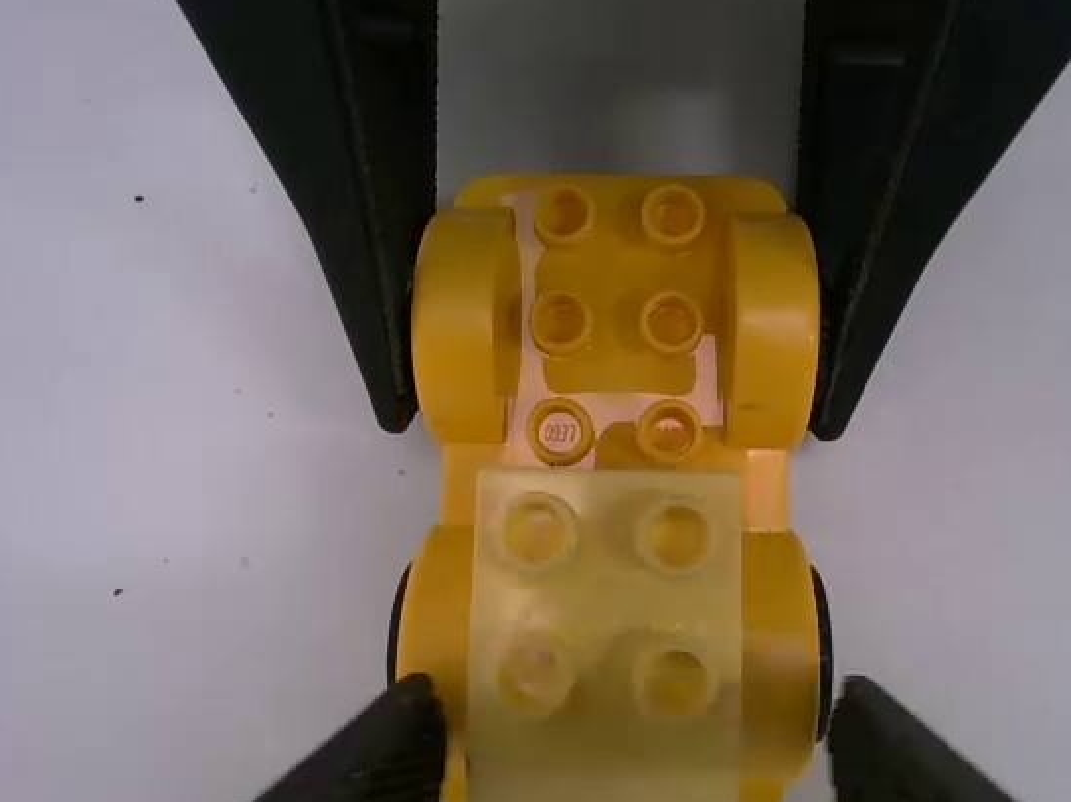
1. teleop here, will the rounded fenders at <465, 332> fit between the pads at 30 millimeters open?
Yes.
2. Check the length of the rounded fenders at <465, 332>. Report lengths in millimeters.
That's around 32 millimeters.
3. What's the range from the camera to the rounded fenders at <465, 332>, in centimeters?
10.1 centimeters from the camera.
